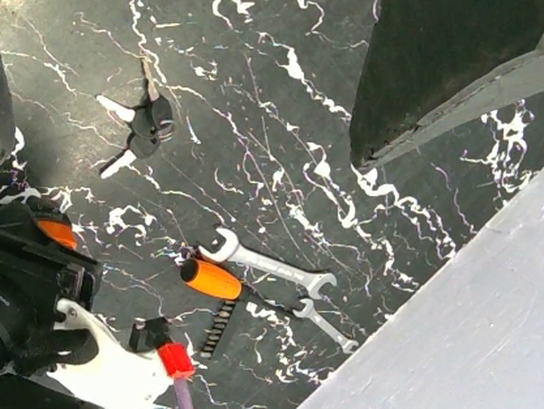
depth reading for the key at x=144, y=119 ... 422 millimetres.
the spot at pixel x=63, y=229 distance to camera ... 376 millimetres.
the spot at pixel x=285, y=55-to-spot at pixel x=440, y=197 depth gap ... 184 millimetres.
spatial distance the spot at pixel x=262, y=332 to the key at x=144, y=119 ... 292 millimetres.
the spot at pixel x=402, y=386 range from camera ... 671 millimetres.
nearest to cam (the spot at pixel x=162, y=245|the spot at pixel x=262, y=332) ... The spot at pixel x=162, y=245.
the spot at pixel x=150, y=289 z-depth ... 509 millimetres.
